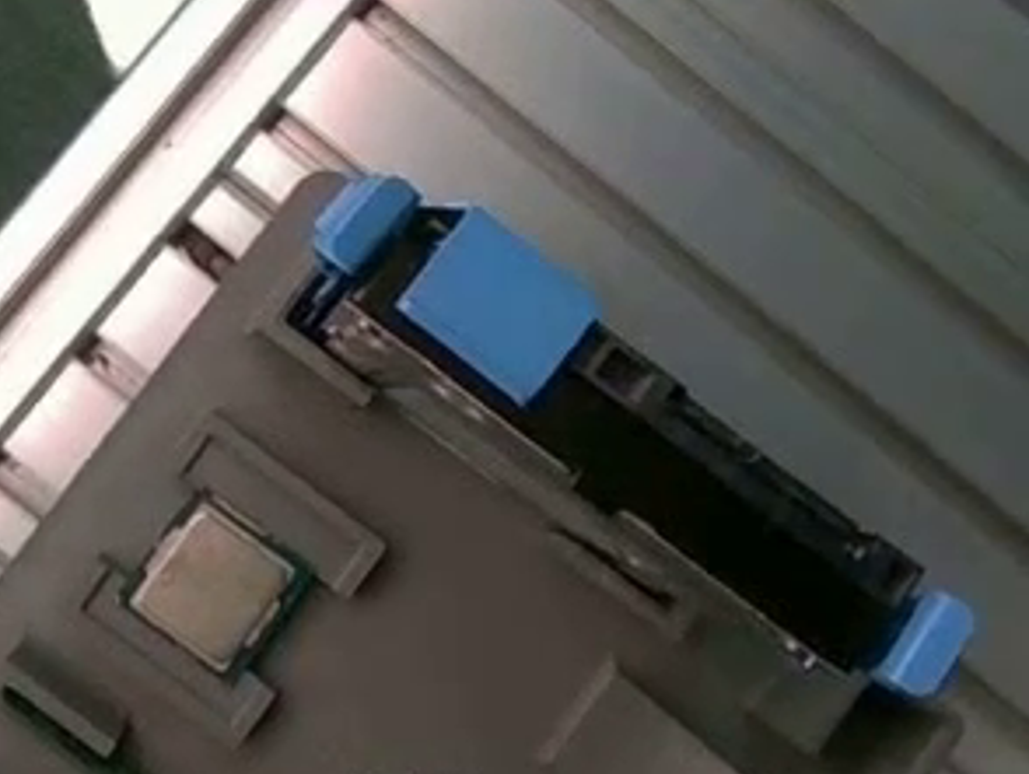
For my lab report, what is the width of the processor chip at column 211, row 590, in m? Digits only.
0.035
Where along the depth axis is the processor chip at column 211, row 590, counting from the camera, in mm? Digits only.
353
